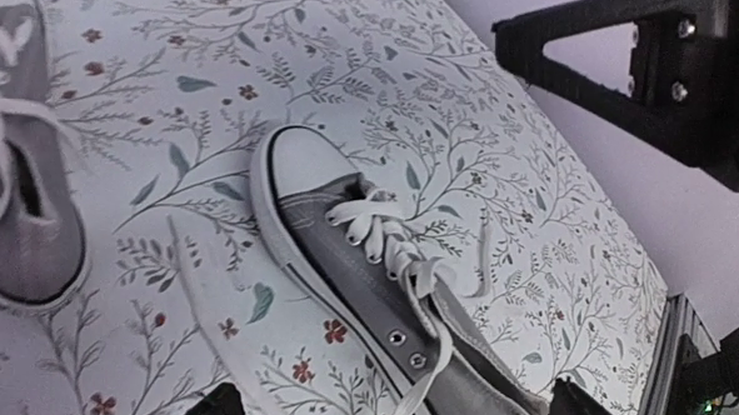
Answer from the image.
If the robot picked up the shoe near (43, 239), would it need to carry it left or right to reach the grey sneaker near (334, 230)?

Right

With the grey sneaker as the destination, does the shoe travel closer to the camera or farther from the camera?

Farther

